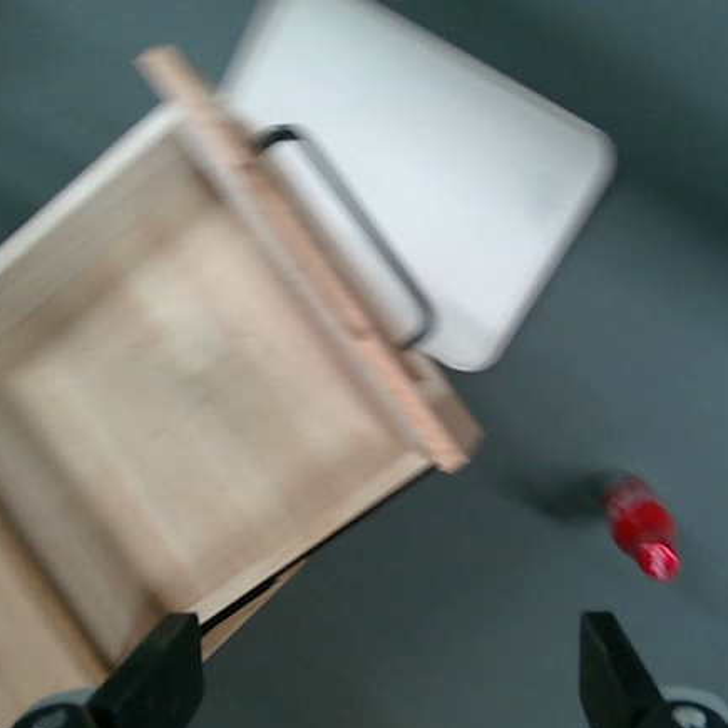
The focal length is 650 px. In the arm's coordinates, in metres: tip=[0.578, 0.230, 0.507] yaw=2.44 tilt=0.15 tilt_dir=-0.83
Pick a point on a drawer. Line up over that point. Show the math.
Drawer: pixel (184, 404)
Spot straight below the gripper: (490, 398)
Gap right in the image ≈ -0.189 m
Gap up in the image ≈ 0.025 m
Image right, in the arm's axes = (cos(yaw), sin(yaw)) = (cos(2.44), sin(2.44)) = (-0.764, 0.645)
Image up, in the arm's axes = (-sin(yaw), cos(yaw)) = (-0.645, -0.764)
Move = gap right · image right + gap up · image up = -0.189 · (-0.764, 0.645) + 0.025 · (-0.645, -0.764) = (0.128, -0.141) m
New position = tip + move = (0.578, 0.230) + (0.128, -0.141) = (0.706, 0.089) m
Length of the move = √(0.128² + (-0.141)²) = 0.190 m
Lined up before the move (within 0.02 m)? 0.190 ≥ 0.02, so no
